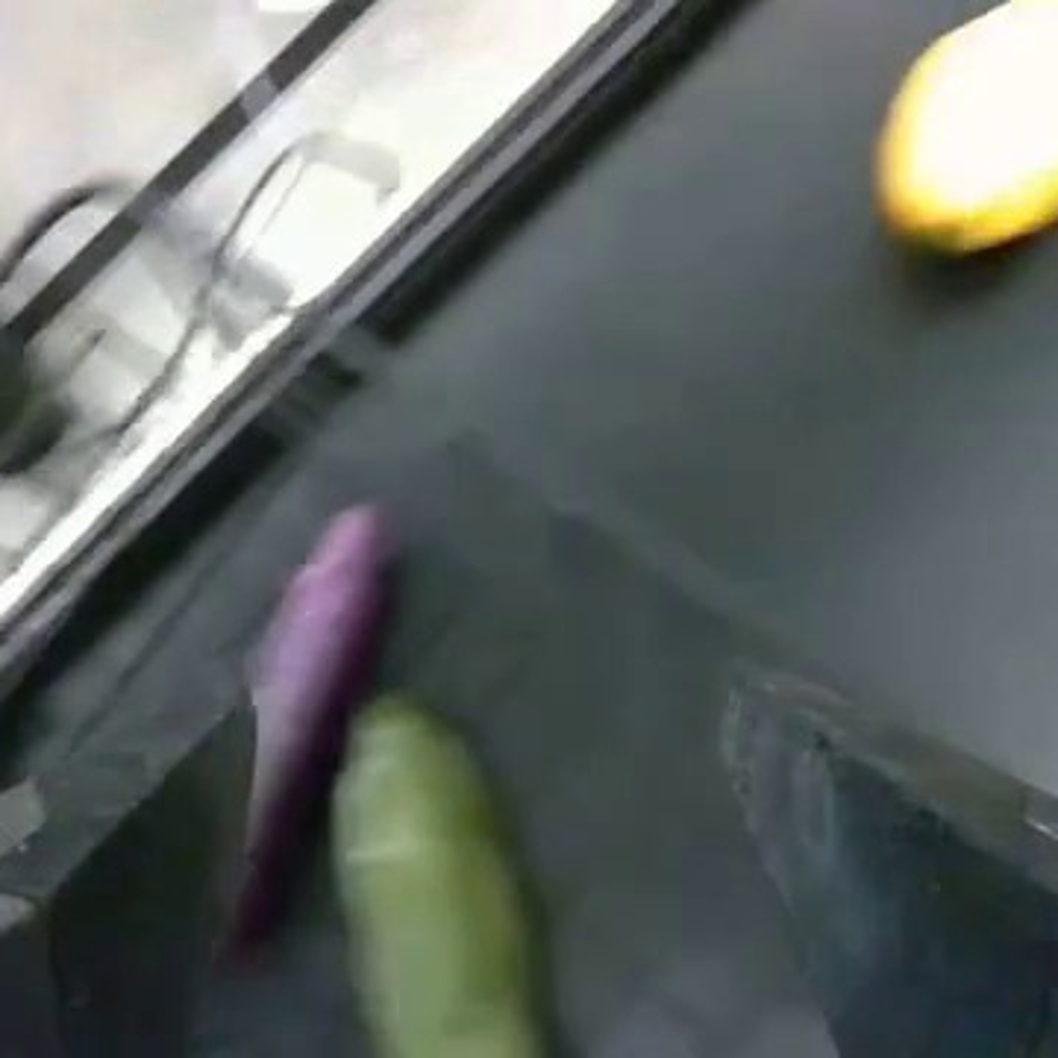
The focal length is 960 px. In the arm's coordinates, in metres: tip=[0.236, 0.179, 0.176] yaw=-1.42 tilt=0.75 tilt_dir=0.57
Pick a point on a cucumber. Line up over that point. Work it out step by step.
Cucumber: pixel (430, 880)
Spot straight below the gripper: (675, 794)
Gap right in the picture ≈ -0.063 m
Gap up in the picture ≈ -0.023 m
Picture right, in the arm's axes = (cos(yaw), sin(yaw)) = (cos(-1.42), sin(-1.42)) = (0.150, -0.989)
Picture up, in the arm's axes = (-sin(yaw), cos(yaw)) = (0.989, 0.150)
Move = gap right × picture right + gap up × picture up = -0.063 × (0.150, -0.989) + (-0.023) × (0.989, 0.150) = (-0.032, 0.059) m
New position = tip + move = (0.236, 0.179) + (-0.032, 0.059) = (0.204, 0.238) m
Distance to move = √((-0.032)² + 0.059²) = 0.067 m
Lined up to begin with (within 0.02 m)? 0.067 ≥ 0.02, so no
